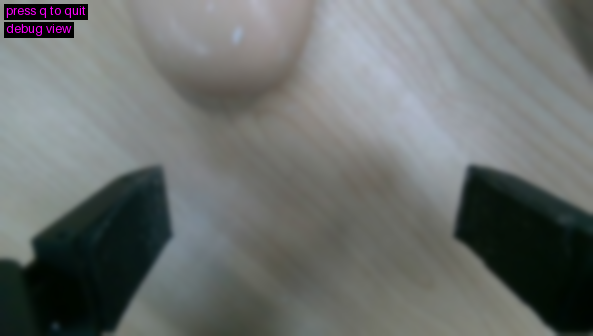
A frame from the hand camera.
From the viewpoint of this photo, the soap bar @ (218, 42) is 3.3 inches away.
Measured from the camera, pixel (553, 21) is 4.2 inches away.
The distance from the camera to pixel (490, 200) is 3.0 inches.
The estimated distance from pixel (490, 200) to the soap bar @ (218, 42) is 3.3 inches.
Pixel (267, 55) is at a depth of 3.5 inches.
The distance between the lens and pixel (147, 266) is 3.1 inches.
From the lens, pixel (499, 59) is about 4.3 inches away.
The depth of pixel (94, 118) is 4.5 inches.
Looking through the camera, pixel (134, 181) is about 3.0 inches away.
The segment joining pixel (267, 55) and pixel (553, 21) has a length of 4.1 inches.
